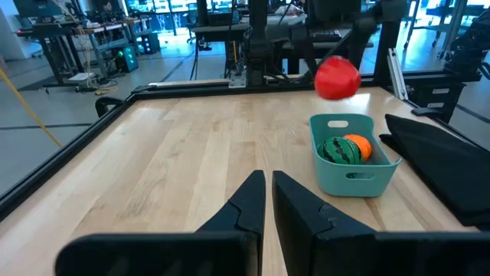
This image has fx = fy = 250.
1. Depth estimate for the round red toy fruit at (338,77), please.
~32.2 centimetres
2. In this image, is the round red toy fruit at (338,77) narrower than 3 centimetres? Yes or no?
No
